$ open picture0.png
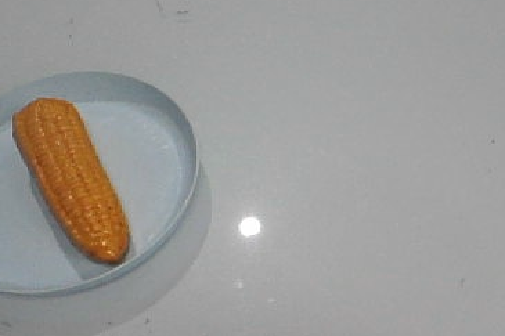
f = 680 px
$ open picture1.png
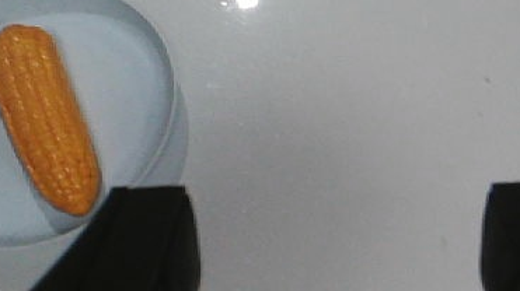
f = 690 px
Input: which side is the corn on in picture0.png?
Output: left
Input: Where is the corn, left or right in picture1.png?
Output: left
